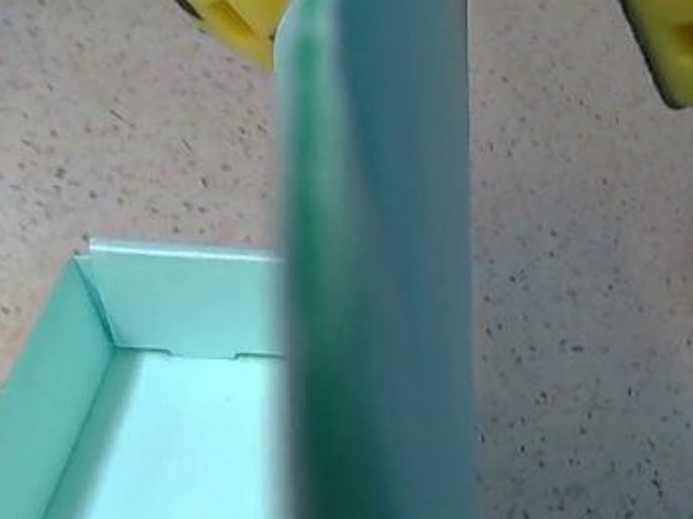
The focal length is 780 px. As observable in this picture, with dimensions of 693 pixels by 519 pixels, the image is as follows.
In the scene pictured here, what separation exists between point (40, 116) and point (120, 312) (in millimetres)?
145

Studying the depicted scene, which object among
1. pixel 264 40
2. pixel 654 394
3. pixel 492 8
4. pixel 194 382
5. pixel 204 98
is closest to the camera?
pixel 264 40

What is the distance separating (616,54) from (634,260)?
17.1 cm

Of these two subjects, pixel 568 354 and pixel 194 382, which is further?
pixel 568 354

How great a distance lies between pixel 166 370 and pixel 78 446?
36 millimetres

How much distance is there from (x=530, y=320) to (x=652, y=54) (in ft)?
0.763

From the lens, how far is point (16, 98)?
359mm

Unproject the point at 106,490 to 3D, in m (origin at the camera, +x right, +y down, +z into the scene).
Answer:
(-0.071, 0.069, 0.241)

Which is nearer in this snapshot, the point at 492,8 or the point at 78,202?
the point at 78,202

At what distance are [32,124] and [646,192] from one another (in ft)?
0.938

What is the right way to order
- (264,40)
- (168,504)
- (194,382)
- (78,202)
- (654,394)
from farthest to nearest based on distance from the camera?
(78,202) > (654,394) > (194,382) > (168,504) > (264,40)

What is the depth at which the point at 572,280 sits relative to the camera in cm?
33.5

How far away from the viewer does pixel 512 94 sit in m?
0.418

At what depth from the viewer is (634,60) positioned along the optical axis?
46.1 centimetres

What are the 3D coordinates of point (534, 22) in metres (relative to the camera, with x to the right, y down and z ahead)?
(0.115, -0.144, 0.472)

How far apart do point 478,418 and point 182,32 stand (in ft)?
0.819

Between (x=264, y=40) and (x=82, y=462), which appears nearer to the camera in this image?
(x=264, y=40)

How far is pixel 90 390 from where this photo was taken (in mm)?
254

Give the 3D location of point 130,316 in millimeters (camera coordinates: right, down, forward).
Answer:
(-66, 18, 250)

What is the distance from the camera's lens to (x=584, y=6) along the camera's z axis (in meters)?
0.495

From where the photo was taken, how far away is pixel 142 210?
1.074ft

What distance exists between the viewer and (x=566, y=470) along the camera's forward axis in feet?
0.898

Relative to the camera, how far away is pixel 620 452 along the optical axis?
0.923 feet
